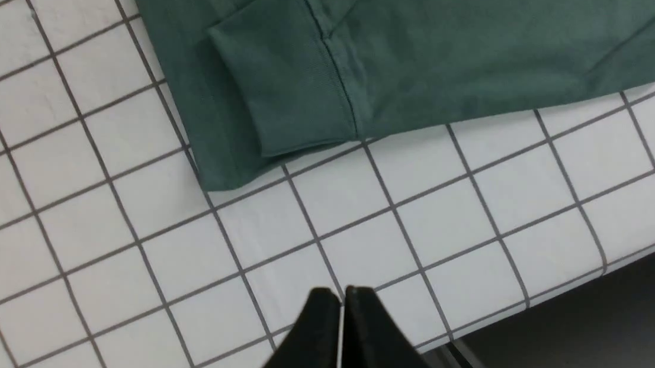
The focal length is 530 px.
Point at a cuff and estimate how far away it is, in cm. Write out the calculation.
Location: (286, 91)
Endpoints: (253, 1), (316, 145)
Apparent size = sqrt((316 - 253)^2 + (145 - 1)^2) = 157 px
Real size: about 8.9 cm
Depth = focal length * real size / apparent size = 530 * 8.9 / 157 = 30.0 cm
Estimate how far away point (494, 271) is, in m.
0.317
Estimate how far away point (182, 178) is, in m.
0.310
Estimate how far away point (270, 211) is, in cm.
31.2
